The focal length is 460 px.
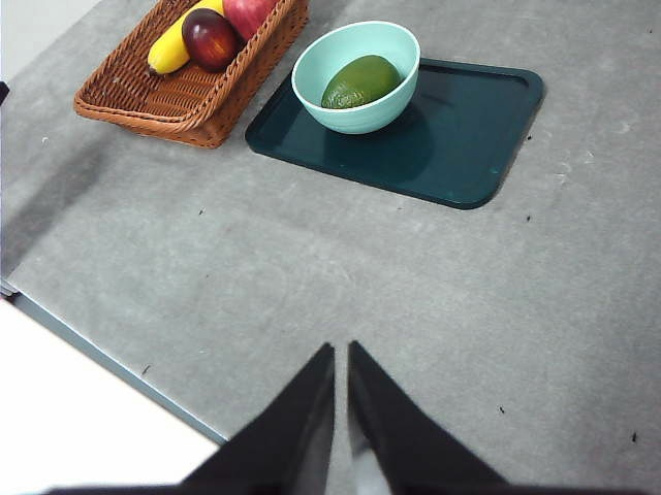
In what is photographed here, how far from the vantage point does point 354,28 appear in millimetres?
452

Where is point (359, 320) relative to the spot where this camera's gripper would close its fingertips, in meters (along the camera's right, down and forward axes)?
(0.015, 0.027, 0.233)

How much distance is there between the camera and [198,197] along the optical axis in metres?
0.47

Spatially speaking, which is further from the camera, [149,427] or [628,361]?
[149,427]

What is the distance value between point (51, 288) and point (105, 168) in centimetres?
15.2

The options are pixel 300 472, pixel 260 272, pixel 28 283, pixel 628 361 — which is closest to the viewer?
pixel 300 472

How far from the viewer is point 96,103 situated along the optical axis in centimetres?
53.7

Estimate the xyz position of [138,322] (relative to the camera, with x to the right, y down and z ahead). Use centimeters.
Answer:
(-17.3, 6.6, 40.5)

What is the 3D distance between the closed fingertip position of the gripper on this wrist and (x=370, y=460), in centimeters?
3.8

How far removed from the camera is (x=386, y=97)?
40.0 centimetres

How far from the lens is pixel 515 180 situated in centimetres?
38.7

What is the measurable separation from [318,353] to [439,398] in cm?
22.2

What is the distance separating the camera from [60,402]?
0.39m

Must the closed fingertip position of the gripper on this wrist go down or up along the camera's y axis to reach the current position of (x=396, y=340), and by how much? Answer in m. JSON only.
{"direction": "down", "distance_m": 0.040}

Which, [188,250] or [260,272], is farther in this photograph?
[188,250]

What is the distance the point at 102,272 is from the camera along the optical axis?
447mm

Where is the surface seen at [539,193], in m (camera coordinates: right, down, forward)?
(0.161, -0.042, 0.375)

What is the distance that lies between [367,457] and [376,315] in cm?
26.5

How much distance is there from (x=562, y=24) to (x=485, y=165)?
0.20m

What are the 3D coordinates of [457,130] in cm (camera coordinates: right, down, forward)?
(10.9, -10.6, 42.8)

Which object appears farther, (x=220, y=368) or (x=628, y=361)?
(x=220, y=368)

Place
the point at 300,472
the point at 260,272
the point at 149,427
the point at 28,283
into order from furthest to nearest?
the point at 28,283 > the point at 260,272 > the point at 149,427 > the point at 300,472

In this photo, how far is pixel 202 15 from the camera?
520 millimetres

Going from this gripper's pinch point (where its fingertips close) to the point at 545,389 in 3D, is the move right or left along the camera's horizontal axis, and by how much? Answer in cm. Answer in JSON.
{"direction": "right", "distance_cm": 13.1}

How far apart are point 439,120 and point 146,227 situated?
305 millimetres

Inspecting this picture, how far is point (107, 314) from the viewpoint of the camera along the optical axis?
1.374 feet

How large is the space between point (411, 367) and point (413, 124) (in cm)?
23.6
